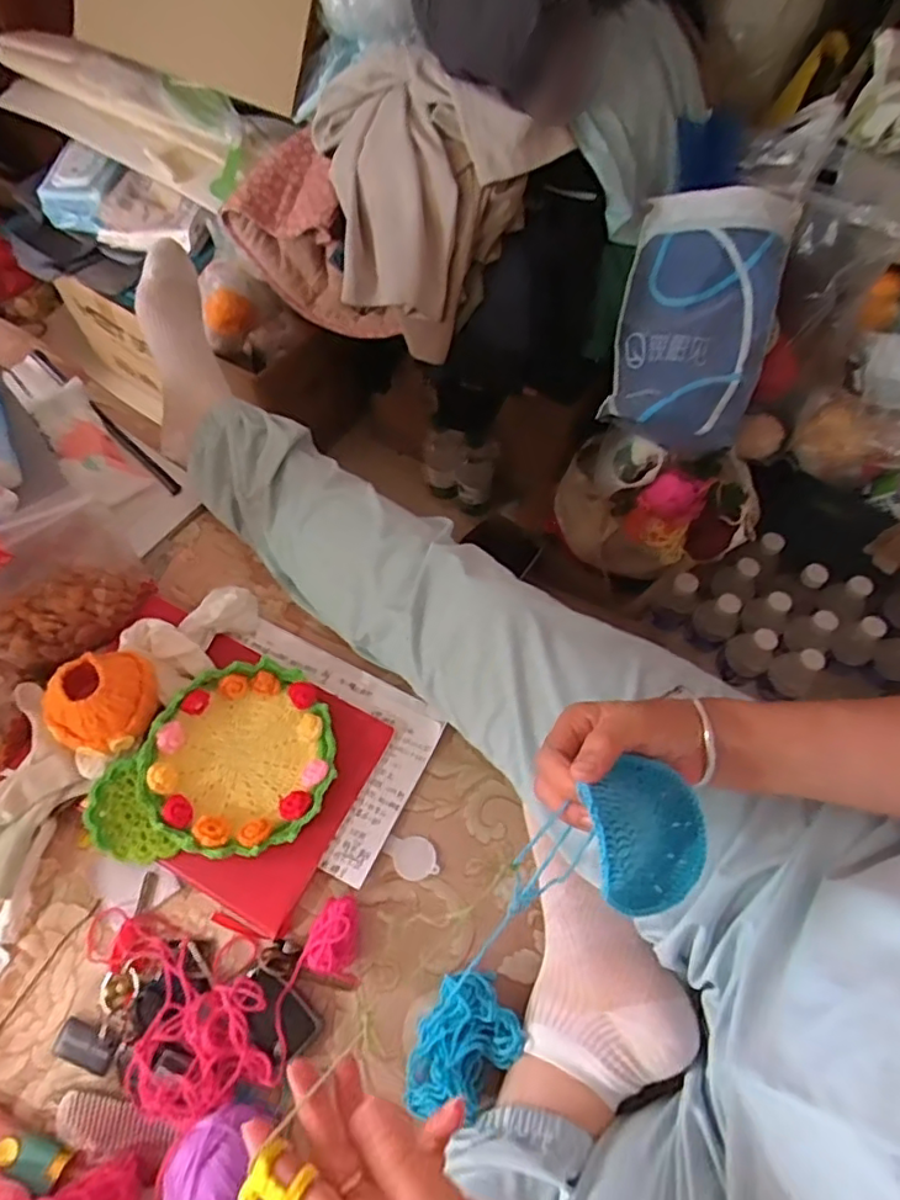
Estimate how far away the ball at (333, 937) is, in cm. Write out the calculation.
Edge pixels: (349, 895), (323, 977)
True span ≈ 6.2 cm
Apparent span = √((349 − 323)² + (977 − 895)²) = 86 px
Focal length ≈ 690 px
Distance = focal length × true span / apparent span = 690 × 6.2 / 86 = 49.7 cm
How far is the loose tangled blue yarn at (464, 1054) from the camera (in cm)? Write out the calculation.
Edge pixels: (492, 976), (414, 1116)
True span ≈ 11.0 cm
Apparent span = √((492 − 414)² + (1116 − 976)²) = 160 px
Distance = focal length × true span / apparent span = 690 × 11.0 / 160 = 47.4 cm
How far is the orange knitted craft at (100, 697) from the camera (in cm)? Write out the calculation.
Edge pixels: (41, 703), (159, 703)
True span ≈ 8.7 cm
Apparent span = 159 − 41 = 118 px
Distance = focal length × true span / apparent span = 690 × 8.7 / 118 = 50.9 cm
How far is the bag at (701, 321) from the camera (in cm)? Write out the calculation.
Edge pixels: (740, 184), (672, 456)
True span ≈ 31.9 cm
Apparent span = √((740 − 672)² + (456 − 184)²) = 280 px
Distance = focal length × true span / apparent span = 690 × 31.9 / 280 = 78.6 cm
